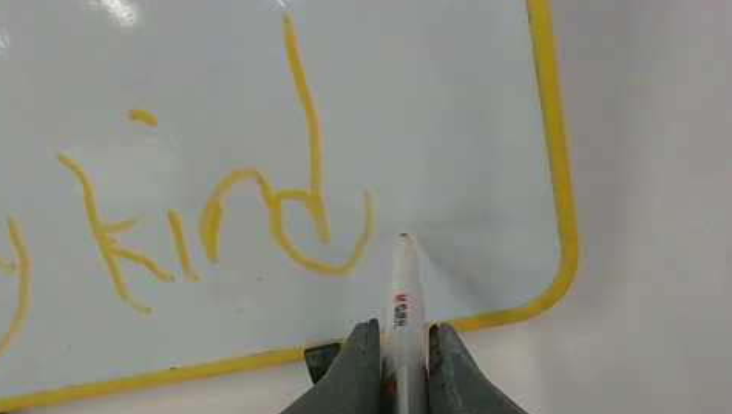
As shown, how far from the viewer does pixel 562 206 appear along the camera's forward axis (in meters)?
0.220

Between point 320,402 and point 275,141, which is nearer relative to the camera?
point 320,402

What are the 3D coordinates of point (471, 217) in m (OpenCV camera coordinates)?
(0.036, 0.004, 0.223)

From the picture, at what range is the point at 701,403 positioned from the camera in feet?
0.775

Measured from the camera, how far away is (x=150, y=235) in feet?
0.773

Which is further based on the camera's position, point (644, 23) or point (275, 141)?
point (644, 23)

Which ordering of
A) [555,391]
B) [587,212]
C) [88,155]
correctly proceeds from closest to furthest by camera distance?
[88,155] → [555,391] → [587,212]

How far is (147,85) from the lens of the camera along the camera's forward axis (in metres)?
0.214

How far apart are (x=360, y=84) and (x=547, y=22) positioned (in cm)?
5.8

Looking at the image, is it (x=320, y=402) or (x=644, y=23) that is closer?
(x=320, y=402)

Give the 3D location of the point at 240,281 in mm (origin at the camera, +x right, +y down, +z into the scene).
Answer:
(-44, 27, 240)

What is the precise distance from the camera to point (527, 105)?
0.207m

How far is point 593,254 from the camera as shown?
10.76 inches

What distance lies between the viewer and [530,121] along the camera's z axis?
0.209 m

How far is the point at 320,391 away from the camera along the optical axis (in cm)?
10.1

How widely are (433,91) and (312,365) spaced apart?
10.9 cm

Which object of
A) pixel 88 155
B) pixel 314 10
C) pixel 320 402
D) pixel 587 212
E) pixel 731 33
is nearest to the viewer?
pixel 320 402

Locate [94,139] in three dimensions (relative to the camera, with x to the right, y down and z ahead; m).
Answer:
(-0.086, -0.021, 0.223)

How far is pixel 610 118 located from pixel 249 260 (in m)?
0.178

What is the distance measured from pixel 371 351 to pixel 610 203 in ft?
0.640

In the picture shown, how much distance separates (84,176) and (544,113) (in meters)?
0.151

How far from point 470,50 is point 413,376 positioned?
0.113 m

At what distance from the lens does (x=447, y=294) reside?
0.236 metres
